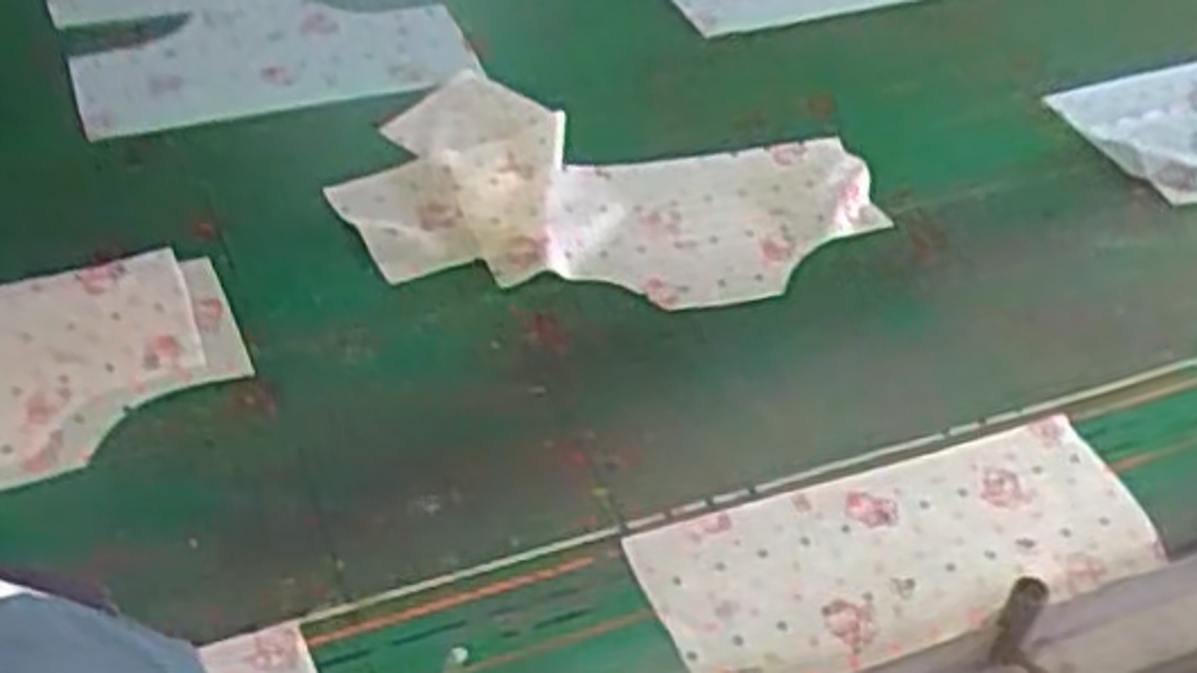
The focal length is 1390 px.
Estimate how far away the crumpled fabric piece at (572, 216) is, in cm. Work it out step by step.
Endpoints: (360, 180), (890, 226)
Actual size ≈ 41.0 cm
Size in pixels = √((890 - 360)² + (226 - 180)²) = 532 px
Distance = focal length · actual size / size in pixels = 1390 · 41.0 / 532 = 107.1 cm
